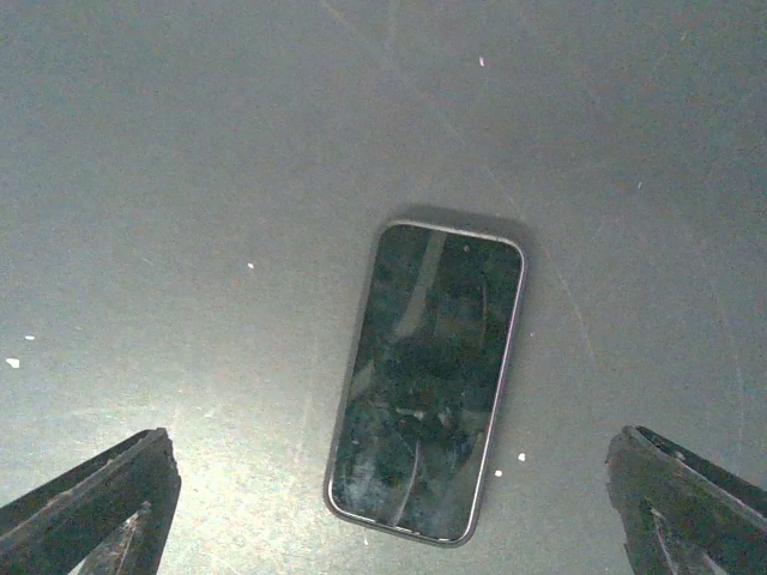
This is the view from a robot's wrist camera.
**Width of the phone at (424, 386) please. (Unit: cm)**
7 cm

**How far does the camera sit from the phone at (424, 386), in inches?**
9 in

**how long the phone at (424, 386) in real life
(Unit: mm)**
154 mm

